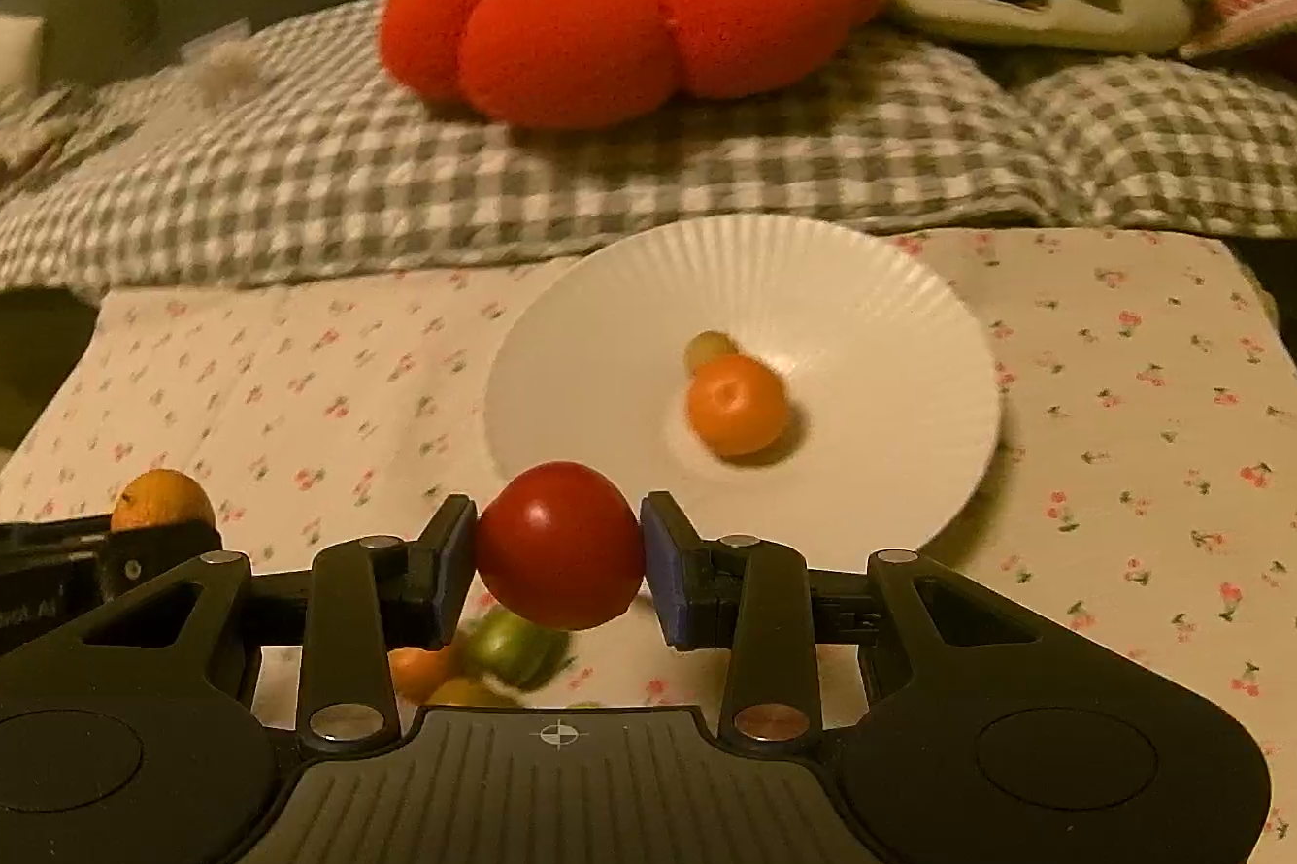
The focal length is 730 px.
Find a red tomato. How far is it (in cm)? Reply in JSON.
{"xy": [557, 544], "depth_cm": 12.6}
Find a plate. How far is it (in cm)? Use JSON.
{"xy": [881, 359], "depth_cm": 29.4}
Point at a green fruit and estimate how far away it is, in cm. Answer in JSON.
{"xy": [509, 648], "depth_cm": 23.5}
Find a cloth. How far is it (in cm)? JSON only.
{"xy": [1155, 504], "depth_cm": 21.9}
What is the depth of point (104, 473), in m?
0.374
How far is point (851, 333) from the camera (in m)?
0.310
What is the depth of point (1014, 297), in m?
0.318
